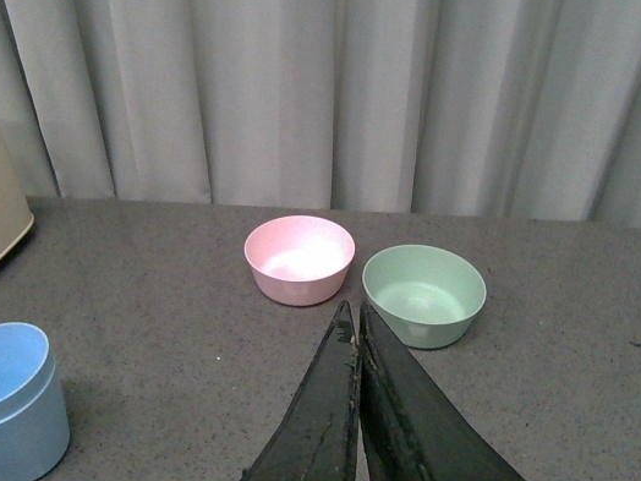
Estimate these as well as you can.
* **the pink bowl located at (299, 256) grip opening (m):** 0.113
